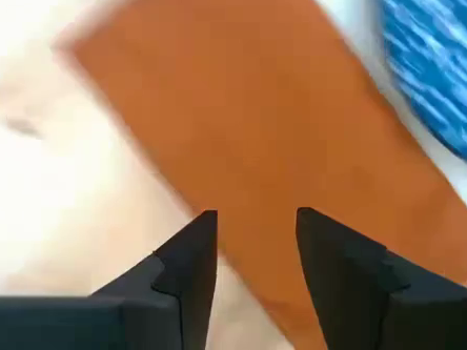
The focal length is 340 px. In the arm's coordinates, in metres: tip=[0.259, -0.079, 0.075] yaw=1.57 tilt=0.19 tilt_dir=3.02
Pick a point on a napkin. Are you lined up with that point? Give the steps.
Napkin: at (258, 129)
Where the gripper would land: (244, 176)
Gap right in the picture ≈ 0.008 m
Gap up in the picture ≈ 0.025 m
Picture right, in the arm's axes = (cos(yaw), sin(yaw)) = (cos(1.57), sin(1.57)) = (0.001, 1.000)
Picture up, in the arm's axes = (-sin(yaw), cos(yaw)) = (-1.000, 0.001)
Move = gap right * picture right + gap up * picture up = 0.008 * (0.001, 1.000) + 0.025 * (-1.000, 0.001) = (-0.025, 0.008) m
Goal = tip + move = (0.259, -0.079) + (-0.025, 0.008) = (0.234, -0.071) m
Distance to move = sqrt((-0.025)^2 + 0.008^2) = 0.026 m
Lined up (within 0.02 m)? 0.026 >= 0.02, so no
